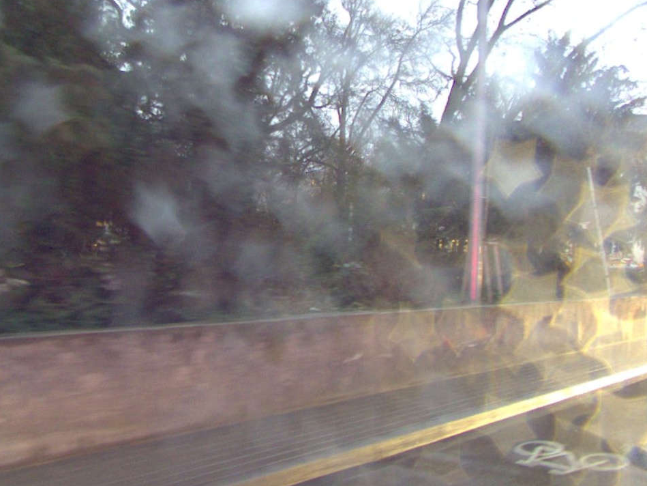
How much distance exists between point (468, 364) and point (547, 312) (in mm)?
2201

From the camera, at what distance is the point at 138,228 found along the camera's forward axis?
6296mm

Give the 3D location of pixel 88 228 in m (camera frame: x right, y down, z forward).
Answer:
(-2.18, -0.13, 6.04)

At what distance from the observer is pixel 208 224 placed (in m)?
6.85

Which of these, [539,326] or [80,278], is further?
[539,326]

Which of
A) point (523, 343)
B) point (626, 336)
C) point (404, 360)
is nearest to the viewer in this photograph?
point (404, 360)

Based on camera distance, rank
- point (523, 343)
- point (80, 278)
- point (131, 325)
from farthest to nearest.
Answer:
1. point (523, 343)
2. point (131, 325)
3. point (80, 278)

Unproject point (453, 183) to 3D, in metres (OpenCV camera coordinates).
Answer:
(3.16, -1.43, 18.14)

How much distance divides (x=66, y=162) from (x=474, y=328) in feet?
17.0

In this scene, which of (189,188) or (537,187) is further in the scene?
(537,187)

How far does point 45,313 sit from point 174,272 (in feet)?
4.64

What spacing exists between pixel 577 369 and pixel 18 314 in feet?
23.2

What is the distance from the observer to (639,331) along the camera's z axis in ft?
44.1

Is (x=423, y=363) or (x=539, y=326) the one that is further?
(x=539, y=326)

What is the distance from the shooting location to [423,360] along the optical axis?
779cm

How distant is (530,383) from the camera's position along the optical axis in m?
8.39

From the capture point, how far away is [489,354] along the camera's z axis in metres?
8.97

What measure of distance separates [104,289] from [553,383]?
5.21m

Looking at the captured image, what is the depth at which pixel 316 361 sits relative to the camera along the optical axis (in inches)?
252

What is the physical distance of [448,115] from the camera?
18.4 m

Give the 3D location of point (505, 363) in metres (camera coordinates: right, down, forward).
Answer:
(2.29, 1.51, 9.35)

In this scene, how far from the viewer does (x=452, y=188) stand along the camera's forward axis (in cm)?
1831

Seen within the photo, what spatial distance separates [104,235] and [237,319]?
2.20 metres
